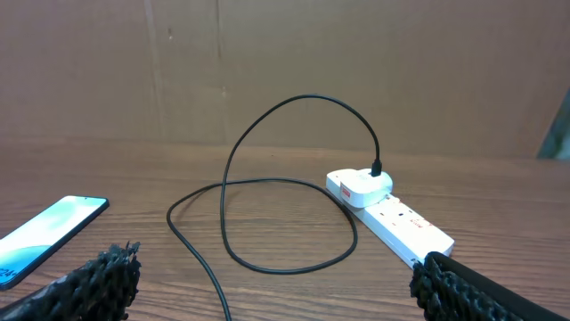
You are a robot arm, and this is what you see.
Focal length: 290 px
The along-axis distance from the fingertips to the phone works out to 195 mm.
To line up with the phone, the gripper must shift left.
